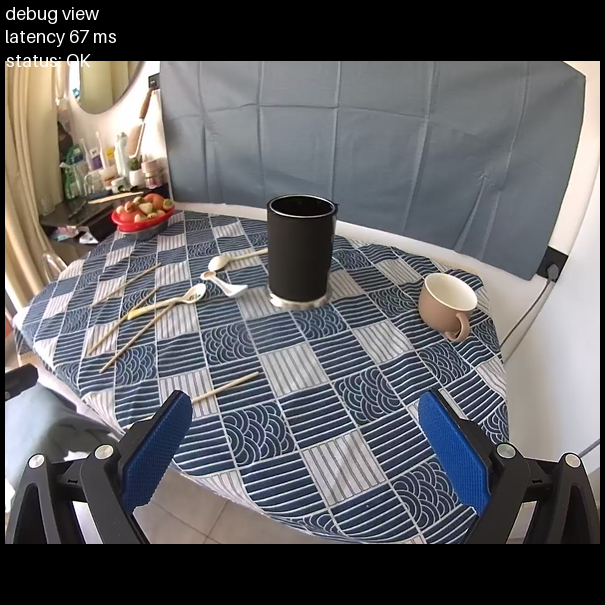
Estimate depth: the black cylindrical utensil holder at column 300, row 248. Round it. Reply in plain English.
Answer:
Around 16 inches.
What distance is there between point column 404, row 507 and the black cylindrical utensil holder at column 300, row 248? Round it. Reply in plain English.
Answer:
Looks like 14 inches.
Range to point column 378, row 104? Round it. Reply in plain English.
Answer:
Point column 378, row 104 sits about 20 inches away.
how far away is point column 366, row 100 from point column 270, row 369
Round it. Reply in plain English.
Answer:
Around 24 inches, point to point.
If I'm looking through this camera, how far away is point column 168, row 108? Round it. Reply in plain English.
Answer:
The depth is 26 inches.
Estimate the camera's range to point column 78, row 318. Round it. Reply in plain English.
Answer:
Depth: 16 inches.
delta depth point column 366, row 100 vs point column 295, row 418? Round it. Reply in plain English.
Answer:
Approximately 8 inches.
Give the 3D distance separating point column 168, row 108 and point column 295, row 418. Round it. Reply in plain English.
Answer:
About 37 inches apart.
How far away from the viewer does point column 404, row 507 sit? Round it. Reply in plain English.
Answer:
It's 9 inches away.
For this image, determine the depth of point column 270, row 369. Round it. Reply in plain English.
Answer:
Maybe 15 inches.
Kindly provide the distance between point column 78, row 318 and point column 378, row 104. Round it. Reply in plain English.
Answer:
Looks like 31 inches.
